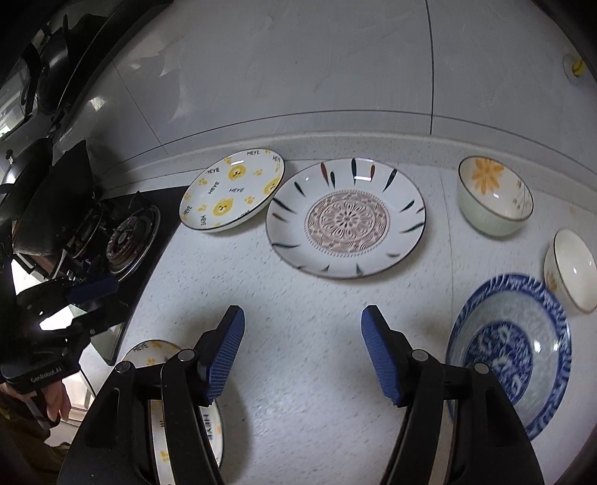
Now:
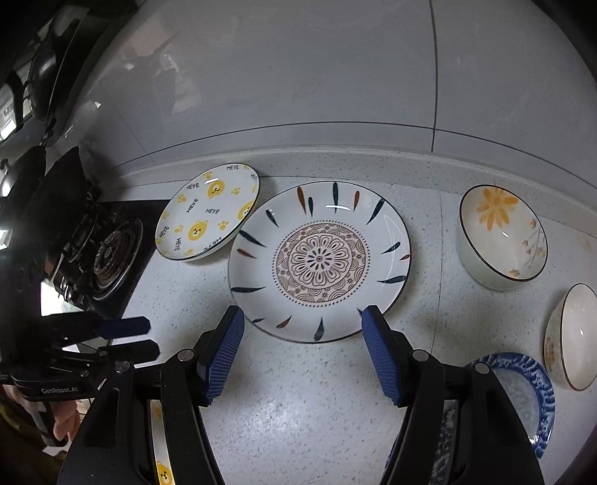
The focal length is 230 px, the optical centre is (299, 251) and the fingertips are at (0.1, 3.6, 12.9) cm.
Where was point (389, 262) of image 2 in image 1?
[407, 217]
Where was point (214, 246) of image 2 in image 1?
[243, 216]
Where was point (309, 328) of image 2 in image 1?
[348, 271]
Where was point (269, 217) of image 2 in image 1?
[297, 188]
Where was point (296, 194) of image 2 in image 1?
[319, 169]
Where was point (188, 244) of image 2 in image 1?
[215, 219]
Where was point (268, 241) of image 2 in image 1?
[298, 208]
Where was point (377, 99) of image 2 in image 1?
[384, 91]
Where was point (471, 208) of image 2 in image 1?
[466, 175]
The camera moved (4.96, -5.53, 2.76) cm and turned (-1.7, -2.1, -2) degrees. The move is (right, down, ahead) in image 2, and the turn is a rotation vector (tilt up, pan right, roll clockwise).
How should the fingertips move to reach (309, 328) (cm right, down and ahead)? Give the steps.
Same point in image 1: (348, 271)
Lens distortion: small
With the camera's turn undone = (348, 271) rotated by (1.7, 2.1, 2) degrees = (356, 266)
Parallax in y = 266 − 328 = -62 px
Pixels from centre = 266 − 251 = 15 px
Depth = (focal length × move down − pixels from centre × move ahead) ÷ parallax = (230 × (-5.53) − 15 × 2.76) ÷ (-62) = (-1271.9 − 41.4) ÷ (-62) = -1313.3 ÷ (-62) = 21.2 cm
Right of the camera ≈ 1.0 cm
Down from the camera ≈ 7.3 cm
Offset = (right, down, depth) − fingertips = (1.0, 7.3, 21.2) − (0.1, 3.6, 12.9) = (0.9, 3.7, 8.3) cm
Between the fingers? no
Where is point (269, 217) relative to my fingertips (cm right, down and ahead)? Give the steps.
Same point in image 1: (297, 188)
Lens distortion: small
With the camera's turn undone = (297, 188) rotated by (1.7, 2.1, 2) degrees = (308, 181)
Parallax in x = 308 − 269 = 39 px
Pixels from centre = 308 − 299 = 9 px
Depth = (focal length × move right − pixels from centre × move ahead) ÷ parallax = (230 × 4.96 − 9 × 2.76) ÷ 39 = (1140.8 − 24.84) ÷ 39 = 1115.96 ÷ 39 = 28.6 cm
Right of the camera ≈ -3.7 cm
Down from the camera ≈ -4.4 cm
Offset = (right, down, depth) − fingertips = (-3.7, -4.4, 28.6) − (0.1, 3.6, 12.9) = (-3.8, -8.0, 15.7) cm
Between the fingers? no
